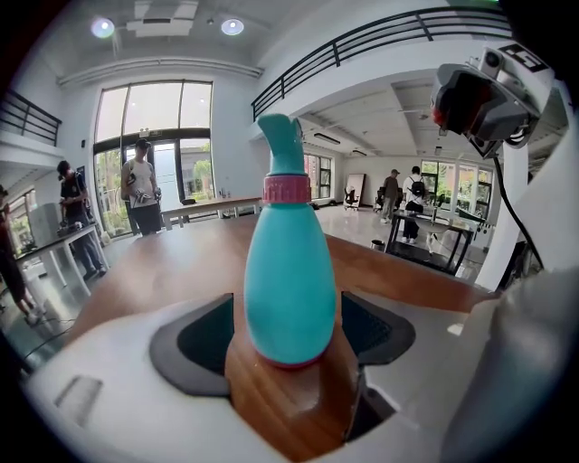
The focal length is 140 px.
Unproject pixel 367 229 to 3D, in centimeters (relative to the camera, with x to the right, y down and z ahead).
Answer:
(189.6, 3.9, 302.8)

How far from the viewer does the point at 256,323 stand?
0.269 ft

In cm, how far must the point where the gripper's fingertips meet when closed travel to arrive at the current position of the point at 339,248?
21.0

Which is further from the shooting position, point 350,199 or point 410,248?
point 350,199

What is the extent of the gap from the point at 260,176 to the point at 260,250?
13.832 feet

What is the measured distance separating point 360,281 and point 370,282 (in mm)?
16

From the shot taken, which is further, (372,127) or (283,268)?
(372,127)

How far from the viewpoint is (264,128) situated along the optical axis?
0.077 metres

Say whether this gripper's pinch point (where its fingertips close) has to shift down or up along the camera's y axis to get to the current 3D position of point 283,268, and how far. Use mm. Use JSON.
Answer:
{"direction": "up", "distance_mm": 30}

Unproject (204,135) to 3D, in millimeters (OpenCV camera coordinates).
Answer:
(-2252, -2467, 2899)

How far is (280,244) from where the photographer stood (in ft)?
0.260

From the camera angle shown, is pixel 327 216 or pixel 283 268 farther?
pixel 327 216

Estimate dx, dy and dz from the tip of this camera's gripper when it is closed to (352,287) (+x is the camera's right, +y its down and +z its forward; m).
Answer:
(0.083, 0.032, 0.067)

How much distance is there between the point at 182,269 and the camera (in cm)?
20.6

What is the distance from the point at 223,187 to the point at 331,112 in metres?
3.194

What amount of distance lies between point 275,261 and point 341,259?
0.204 meters

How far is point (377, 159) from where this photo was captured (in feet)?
15.804

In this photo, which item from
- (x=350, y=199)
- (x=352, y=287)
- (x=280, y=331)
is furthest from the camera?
(x=350, y=199)

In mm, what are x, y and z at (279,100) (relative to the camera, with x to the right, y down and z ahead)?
(-226, -2998, 2546)

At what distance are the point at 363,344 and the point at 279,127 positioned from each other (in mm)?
151

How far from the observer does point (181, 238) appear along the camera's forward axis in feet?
1.136

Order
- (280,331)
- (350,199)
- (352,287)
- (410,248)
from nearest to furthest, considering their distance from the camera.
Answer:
(280,331)
(352,287)
(410,248)
(350,199)

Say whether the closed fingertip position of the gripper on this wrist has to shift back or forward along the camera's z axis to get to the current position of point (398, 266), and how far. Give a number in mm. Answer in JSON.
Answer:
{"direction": "forward", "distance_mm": 102}

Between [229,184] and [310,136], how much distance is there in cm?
286.4

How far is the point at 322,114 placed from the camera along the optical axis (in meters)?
2.511

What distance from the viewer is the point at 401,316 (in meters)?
0.051

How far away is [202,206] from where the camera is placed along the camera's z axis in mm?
1098
